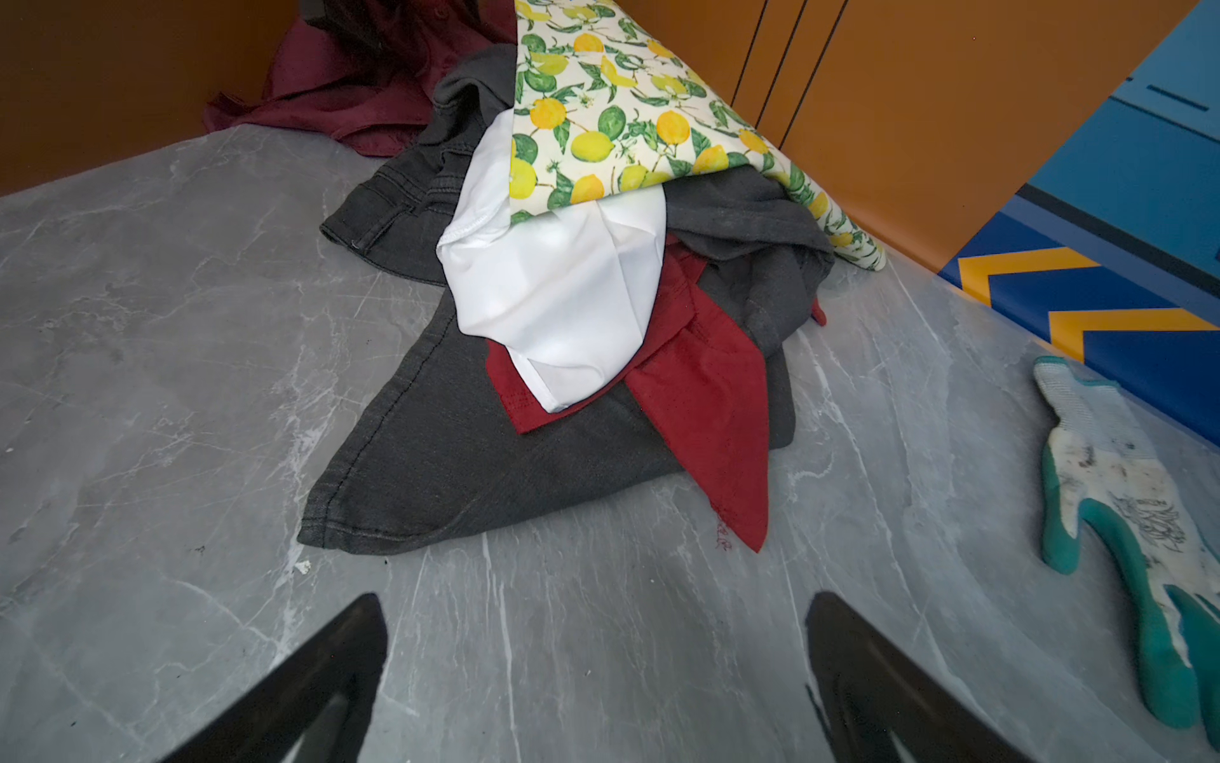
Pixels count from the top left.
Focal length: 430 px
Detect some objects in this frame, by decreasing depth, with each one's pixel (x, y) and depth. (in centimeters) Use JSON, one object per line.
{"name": "red cloth", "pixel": [317, 81], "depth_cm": 39.3}
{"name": "lemon print fabric", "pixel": [602, 107], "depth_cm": 26.7}
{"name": "red cloth", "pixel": [695, 374], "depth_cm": 26.5}
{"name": "dark gray jeans", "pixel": [436, 455], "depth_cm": 25.3}
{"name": "white cloth", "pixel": [569, 292], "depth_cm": 24.8}

